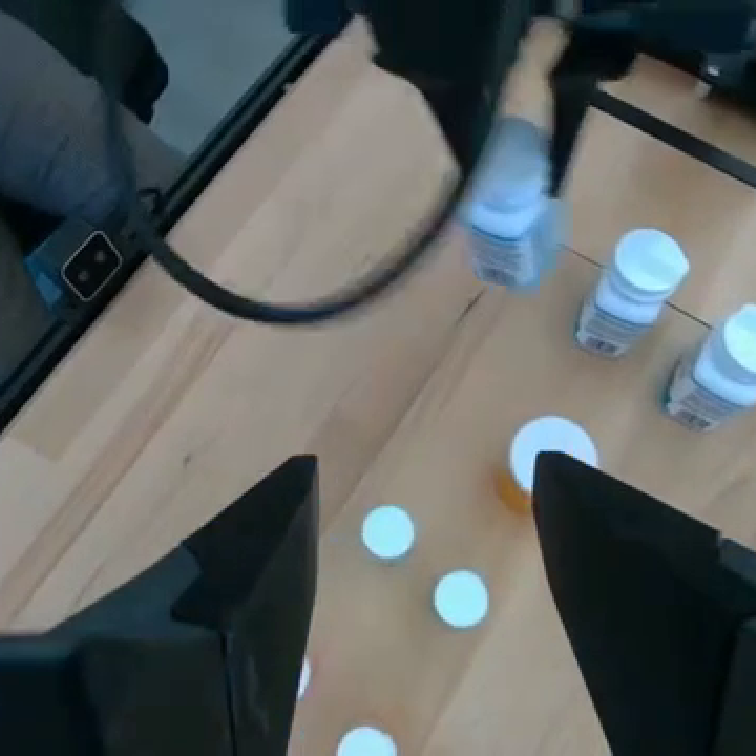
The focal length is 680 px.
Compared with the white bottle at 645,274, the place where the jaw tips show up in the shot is lower.
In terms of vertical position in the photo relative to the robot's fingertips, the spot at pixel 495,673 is further down.
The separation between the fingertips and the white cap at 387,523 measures 9.6 in.
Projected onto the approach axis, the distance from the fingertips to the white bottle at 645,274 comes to 10.5 in.
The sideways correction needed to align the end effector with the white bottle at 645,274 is 5.4 in right.
